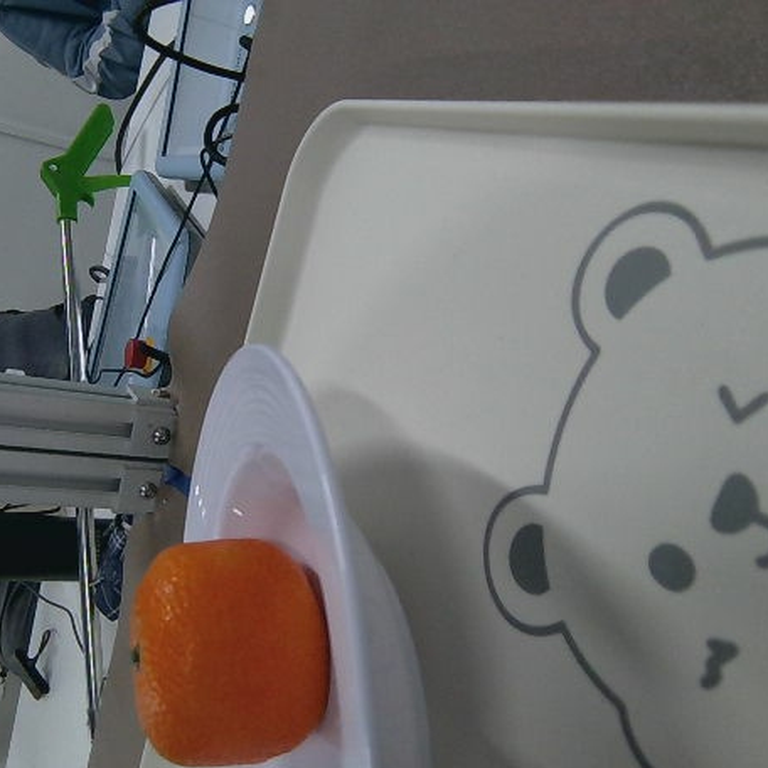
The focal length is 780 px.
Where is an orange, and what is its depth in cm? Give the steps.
Position in the image: (229, 639)
Edges: (220, 539), (239, 764)
Apparent size = sqrt((239 - 220)**2 + (764 - 539)**2) = 226 px
Actual size ~ 5.5 cm
Depth = focal length * actual size / apparent size = 780 * 5.5 / 226 = 19.0 cm
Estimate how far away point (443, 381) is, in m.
0.229
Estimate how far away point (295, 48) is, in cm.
35.1
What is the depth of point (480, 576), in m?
0.206
